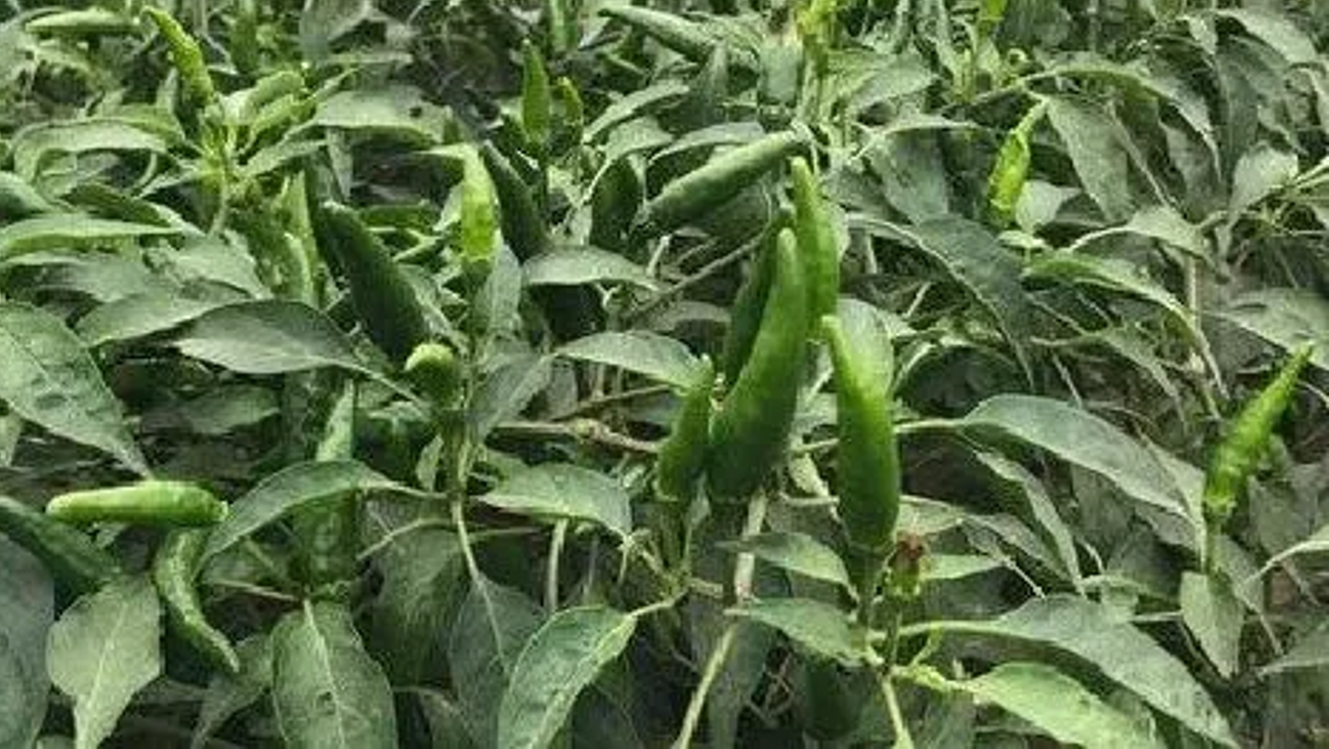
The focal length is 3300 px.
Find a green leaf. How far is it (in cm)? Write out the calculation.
Position in the image: (1079, 445)
Edge pixels: (986, 400), (1185, 505)
Span in the image = √((1185 − 986)² + (505 − 400)²) = 225 px
Actual span ≈ 5.7 cm
Distance = focal length × actual span ÷ span in the image = 3300 × 5.7 ÷ 225 = 83.6 cm
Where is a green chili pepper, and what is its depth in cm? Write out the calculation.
Position in the image: (863, 454)
Edge pixels: (835, 317), (866, 616)
Span in the image = √((866 − 835)² + (616 − 317)²) = 301 px
Actual span ≈ 7.0 cm
Distance = focal length × actual span ÷ span in the image = 3300 × 7.0 ÷ 301 = 76.7 cm
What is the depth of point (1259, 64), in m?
1.091
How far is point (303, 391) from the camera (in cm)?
86.5
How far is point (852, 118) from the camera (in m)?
1.011
